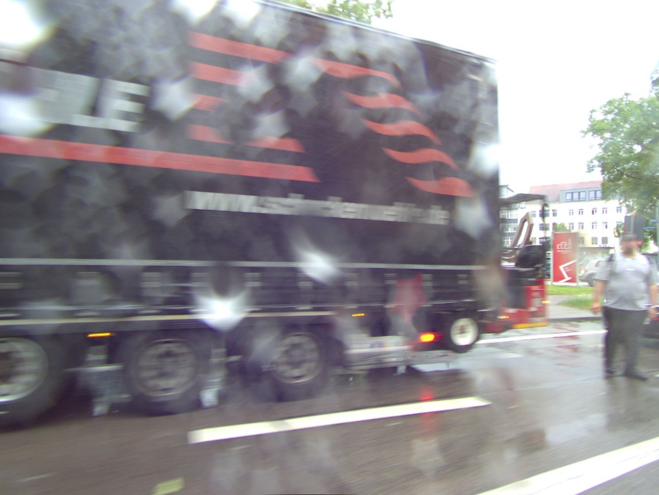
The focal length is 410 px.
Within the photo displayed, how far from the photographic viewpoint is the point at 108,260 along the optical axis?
11.6 ft

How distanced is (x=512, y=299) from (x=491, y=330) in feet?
2.00

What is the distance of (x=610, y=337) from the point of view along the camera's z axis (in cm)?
558

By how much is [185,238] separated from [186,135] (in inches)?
36.7

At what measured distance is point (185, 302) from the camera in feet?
12.4

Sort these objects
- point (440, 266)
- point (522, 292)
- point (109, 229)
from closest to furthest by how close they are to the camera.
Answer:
point (109, 229), point (440, 266), point (522, 292)

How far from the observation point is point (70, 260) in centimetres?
346

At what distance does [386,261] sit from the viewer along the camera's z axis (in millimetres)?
4660

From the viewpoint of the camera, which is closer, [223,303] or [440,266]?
[223,303]

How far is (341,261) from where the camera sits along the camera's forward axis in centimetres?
451

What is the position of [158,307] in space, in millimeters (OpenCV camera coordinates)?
(-1567, 521, 3636)

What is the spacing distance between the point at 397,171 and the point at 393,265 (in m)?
1.02

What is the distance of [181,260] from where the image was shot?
3.81 metres

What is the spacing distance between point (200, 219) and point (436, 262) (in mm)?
2773

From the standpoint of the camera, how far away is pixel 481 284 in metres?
6.06

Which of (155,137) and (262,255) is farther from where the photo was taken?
(262,255)

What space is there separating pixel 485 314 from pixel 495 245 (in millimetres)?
1087

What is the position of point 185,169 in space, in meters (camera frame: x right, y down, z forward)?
(-1.38, -0.71, 3.82)

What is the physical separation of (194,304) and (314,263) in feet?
4.29

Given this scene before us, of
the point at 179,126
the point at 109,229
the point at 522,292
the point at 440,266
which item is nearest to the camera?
the point at 109,229

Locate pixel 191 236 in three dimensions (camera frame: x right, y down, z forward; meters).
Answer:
(-1.33, -0.10, 3.84)

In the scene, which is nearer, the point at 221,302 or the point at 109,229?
the point at 109,229

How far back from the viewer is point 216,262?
3.93m
